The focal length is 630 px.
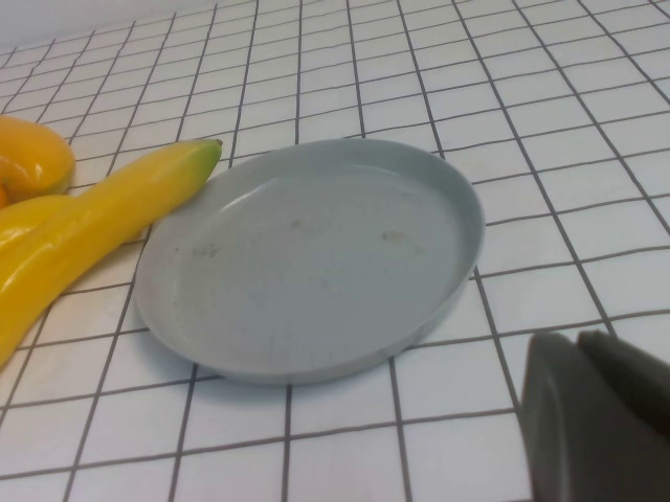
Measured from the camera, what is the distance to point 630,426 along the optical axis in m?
0.087

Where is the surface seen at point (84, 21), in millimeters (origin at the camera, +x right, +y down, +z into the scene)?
(-271, -266, 712)

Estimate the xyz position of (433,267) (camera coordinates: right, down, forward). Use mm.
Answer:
(54, 5, 317)

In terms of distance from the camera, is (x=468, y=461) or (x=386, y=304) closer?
(x=468, y=461)

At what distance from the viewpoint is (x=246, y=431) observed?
26.9 cm

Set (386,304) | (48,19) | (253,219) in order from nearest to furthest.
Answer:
(386,304)
(253,219)
(48,19)

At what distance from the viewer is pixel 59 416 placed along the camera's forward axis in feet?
0.969

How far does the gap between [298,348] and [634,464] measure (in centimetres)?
22.4

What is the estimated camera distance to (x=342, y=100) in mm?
476

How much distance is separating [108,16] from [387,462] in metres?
0.640

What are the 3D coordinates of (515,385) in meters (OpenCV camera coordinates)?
(0.078, 0.052, 0.261)

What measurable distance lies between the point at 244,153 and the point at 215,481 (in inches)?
9.95

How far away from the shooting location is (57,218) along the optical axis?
35.3cm

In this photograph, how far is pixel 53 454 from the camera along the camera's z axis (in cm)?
28.0

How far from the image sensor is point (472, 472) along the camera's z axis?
23.6cm

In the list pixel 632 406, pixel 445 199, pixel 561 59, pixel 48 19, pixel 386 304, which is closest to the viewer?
pixel 632 406

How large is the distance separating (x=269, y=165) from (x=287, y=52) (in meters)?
0.205

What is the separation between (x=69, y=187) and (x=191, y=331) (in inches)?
7.90

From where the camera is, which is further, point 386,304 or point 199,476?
point 386,304

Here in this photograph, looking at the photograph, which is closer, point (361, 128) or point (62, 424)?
point (62, 424)

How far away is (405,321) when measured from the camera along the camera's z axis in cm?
29.3

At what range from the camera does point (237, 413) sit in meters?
0.277

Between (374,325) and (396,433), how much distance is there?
0.187ft
